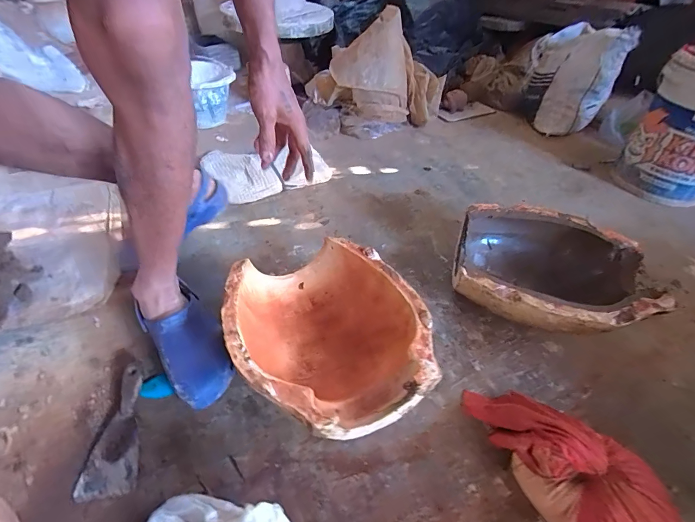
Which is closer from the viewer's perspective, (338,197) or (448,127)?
(338,197)

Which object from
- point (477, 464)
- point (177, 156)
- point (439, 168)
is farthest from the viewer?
point (439, 168)

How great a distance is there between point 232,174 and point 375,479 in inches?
32.25

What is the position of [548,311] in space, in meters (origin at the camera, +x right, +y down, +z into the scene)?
(0.323, 0.081, 0.558)

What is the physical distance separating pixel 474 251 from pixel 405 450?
0.431m

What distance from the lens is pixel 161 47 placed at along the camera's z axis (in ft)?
1.024

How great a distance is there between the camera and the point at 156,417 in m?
0.532

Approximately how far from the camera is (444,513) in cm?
47.0

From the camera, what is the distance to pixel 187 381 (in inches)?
20.39

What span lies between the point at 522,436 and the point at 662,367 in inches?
16.18

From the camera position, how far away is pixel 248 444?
52.1 cm

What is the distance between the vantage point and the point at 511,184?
1033 mm

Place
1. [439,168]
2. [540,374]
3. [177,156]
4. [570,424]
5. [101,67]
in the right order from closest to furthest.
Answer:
[101,67] < [177,156] < [570,424] < [540,374] < [439,168]

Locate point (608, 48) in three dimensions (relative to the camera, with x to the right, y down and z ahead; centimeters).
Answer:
(91.7, -74.6, 121.8)

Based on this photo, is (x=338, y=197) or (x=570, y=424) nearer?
(x=570, y=424)

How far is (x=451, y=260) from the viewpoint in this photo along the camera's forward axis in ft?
2.650

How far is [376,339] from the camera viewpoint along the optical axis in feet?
1.943

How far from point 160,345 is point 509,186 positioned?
981 mm

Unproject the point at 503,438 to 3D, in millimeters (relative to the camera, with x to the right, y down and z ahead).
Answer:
(228, 259, 506)

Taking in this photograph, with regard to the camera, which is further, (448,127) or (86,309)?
(448,127)

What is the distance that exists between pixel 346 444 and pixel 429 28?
179.5cm

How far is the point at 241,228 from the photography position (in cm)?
85.8

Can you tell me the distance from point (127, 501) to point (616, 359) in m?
0.904
